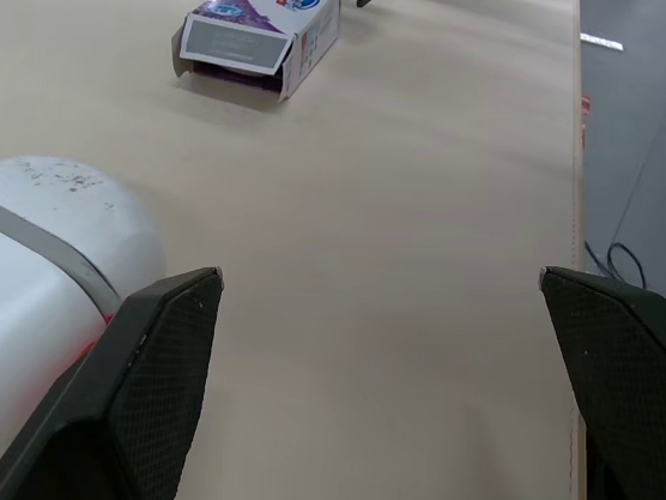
What is the depth value of the surface at column 210, row 56, in centimeters? A rough figure will do. -> 24 centimeters.
Range to the surface at column 42, row 299, in centimeters? A rough figure will do. -> 11 centimeters.
how far away is the surface at column 308, row 70 from the camera in this shot
Give it in centimeters. A rough figure will do. -> 25 centimeters.
how far apart the surface at column 561, row 167 and the surface at column 308, row 70
Give it in centimeters. A rough figure will do. -> 14 centimeters.
Find the depth of the surface at column 664, row 339. Give it in centimeters. A rough figure will do. -> 6 centimeters.
